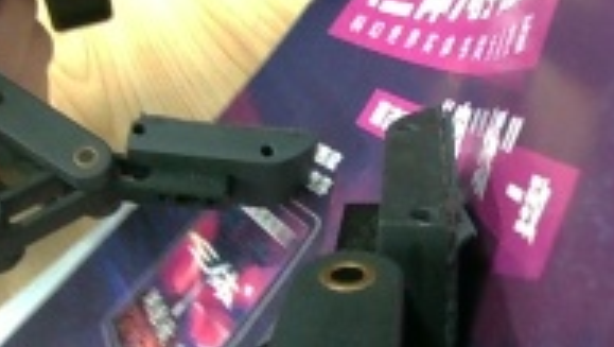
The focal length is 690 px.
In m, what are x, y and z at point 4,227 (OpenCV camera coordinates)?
(-0.057, 0.010, 0.146)

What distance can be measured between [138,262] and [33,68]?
0.066 meters

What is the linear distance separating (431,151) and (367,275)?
2.7 centimetres

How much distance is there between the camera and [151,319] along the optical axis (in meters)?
0.185

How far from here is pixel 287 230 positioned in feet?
0.557

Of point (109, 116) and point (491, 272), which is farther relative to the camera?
point (109, 116)

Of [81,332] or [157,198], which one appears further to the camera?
[81,332]

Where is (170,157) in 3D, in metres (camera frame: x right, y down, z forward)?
(-0.027, -0.004, 0.150)

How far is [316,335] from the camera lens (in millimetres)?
65

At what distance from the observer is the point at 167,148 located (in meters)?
0.150

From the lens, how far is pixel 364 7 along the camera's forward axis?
0.186 metres

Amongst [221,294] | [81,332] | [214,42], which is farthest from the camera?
[214,42]

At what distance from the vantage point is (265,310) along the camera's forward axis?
164 mm

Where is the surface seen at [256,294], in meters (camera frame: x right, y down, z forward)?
(-0.011, 0.028, 0.168)

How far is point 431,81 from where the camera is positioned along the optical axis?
0.149 meters

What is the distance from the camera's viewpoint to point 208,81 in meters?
0.266

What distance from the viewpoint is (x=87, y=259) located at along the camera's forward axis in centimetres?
21.2

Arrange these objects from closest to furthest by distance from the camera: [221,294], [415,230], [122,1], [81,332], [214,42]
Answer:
[415,230], [221,294], [81,332], [214,42], [122,1]

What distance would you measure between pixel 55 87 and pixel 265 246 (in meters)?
0.181

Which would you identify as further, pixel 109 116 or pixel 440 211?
pixel 109 116

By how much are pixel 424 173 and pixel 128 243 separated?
0.134 metres
